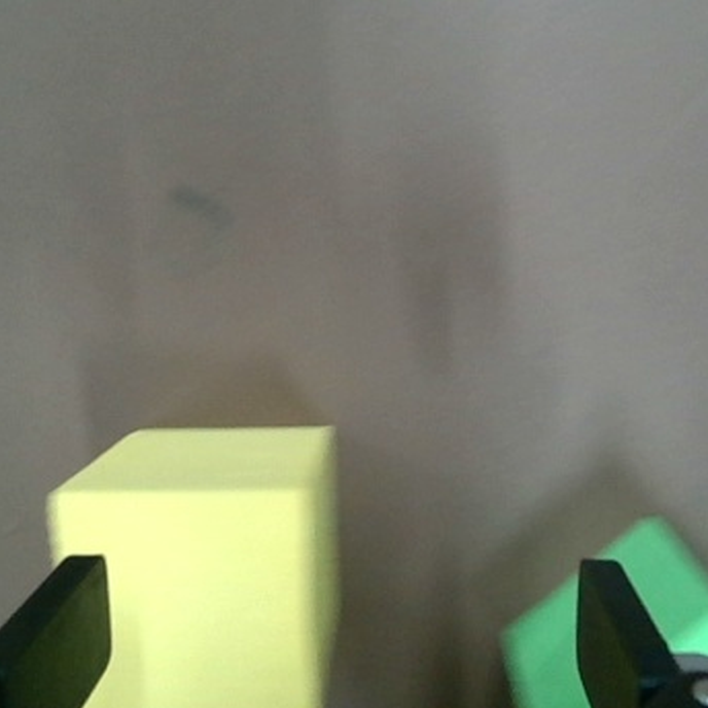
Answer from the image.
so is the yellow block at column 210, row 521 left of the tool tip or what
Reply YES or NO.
YES
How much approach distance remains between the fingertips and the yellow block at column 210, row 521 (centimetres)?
Approx. 2.7 centimetres.
